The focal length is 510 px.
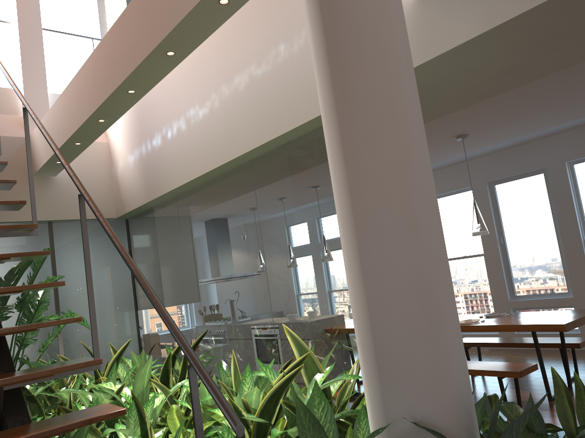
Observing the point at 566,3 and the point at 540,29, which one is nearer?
the point at 566,3

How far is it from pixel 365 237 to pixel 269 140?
1817mm

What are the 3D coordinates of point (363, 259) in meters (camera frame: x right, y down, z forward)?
(0.21, 0.12, 1.54)

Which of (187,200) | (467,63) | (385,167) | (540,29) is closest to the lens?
(385,167)

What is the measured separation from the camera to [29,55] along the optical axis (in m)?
5.10

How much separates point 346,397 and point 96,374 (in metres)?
1.84

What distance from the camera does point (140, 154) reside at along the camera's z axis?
4.77m

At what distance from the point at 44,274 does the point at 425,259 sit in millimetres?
4371

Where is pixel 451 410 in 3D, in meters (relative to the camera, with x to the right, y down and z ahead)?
(0.45, 0.55, 1.45)

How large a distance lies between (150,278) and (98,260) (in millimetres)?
617

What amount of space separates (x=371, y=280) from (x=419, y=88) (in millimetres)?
1486

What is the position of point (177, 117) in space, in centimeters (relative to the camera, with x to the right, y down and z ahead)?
(-95, -84, 417)

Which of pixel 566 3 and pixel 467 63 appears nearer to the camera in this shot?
pixel 566 3

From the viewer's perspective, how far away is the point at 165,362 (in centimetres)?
329

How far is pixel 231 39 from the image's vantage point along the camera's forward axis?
3521mm

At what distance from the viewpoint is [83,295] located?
5.04m

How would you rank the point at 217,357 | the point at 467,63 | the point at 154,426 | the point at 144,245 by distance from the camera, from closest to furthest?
the point at 467,63 → the point at 154,426 → the point at 217,357 → the point at 144,245

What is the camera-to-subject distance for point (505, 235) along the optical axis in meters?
7.07

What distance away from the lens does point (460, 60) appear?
7.69 feet

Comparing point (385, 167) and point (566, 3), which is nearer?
point (385, 167)

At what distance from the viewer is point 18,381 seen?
1.75 metres

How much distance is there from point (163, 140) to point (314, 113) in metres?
1.95

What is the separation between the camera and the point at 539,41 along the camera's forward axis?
7.41 ft
